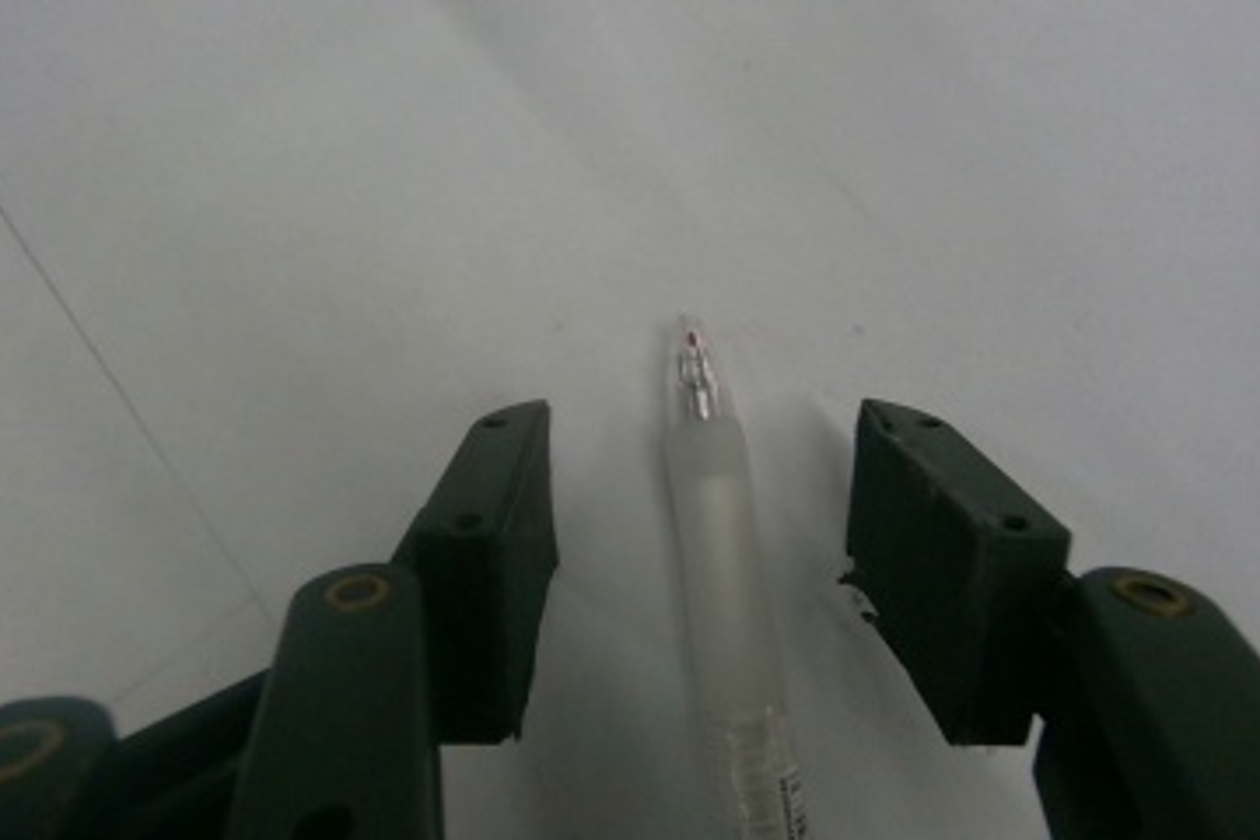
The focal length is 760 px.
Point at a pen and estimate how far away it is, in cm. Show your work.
Location: (733, 635)
Edges: (682, 587), (762, 574)
Size in pixels = √((762 - 682)² + (587 - 574)²) = 81 px
True size ≈ 1.2 cm
Distance = focal length × true size / size in pixels = 760 × 1.2 / 81 = 11.3 cm
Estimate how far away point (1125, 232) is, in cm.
12.0
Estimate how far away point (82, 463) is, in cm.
11.6
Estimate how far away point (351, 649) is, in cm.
6.1
